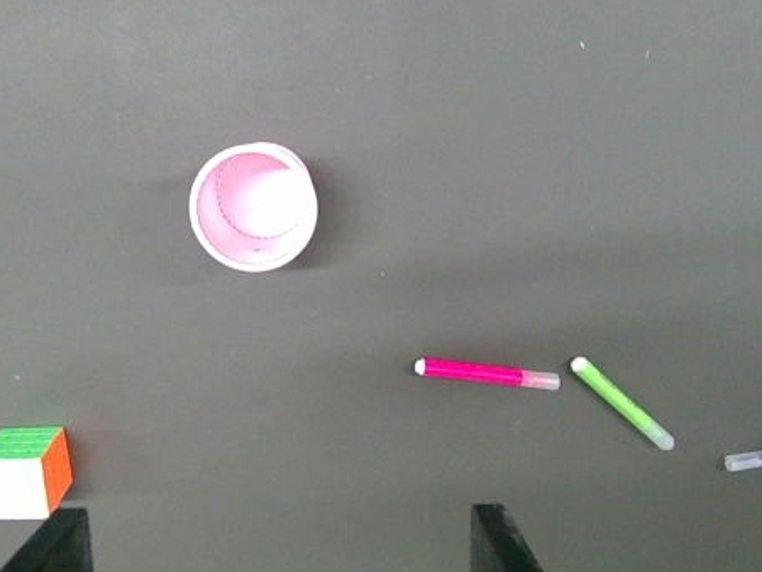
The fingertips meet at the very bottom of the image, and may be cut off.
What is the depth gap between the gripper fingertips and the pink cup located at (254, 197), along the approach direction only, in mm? The pink cup located at (254, 197): 403 mm.
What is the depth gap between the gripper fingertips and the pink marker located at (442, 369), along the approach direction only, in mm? The pink marker located at (442, 369): 428 mm.
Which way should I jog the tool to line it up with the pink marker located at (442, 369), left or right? The pink marker located at (442, 369)? right.
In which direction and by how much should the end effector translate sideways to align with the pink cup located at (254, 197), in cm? Close to 5.0 cm left.
